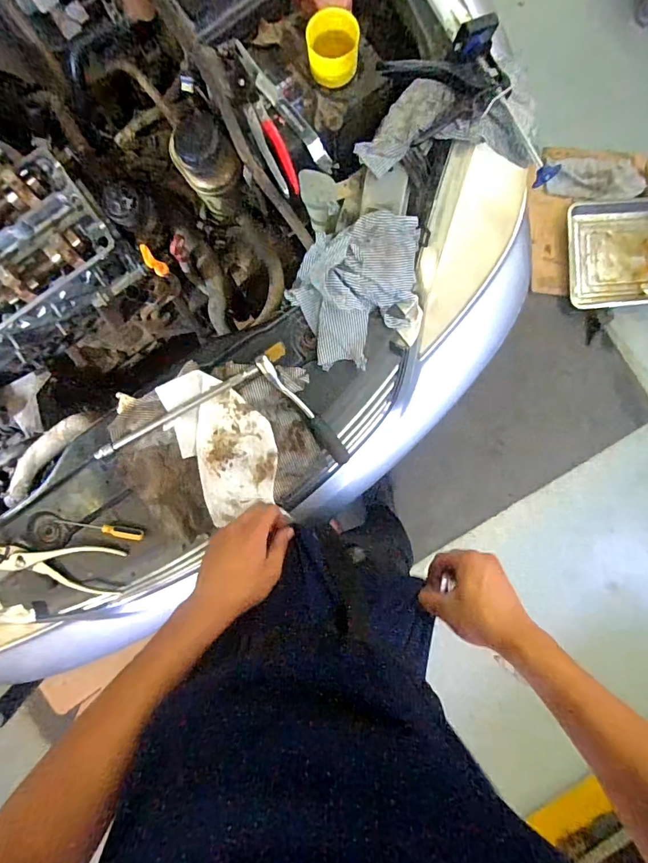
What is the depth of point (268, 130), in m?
0.600
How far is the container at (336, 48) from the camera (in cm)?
60.3
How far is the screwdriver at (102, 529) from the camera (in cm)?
66.2
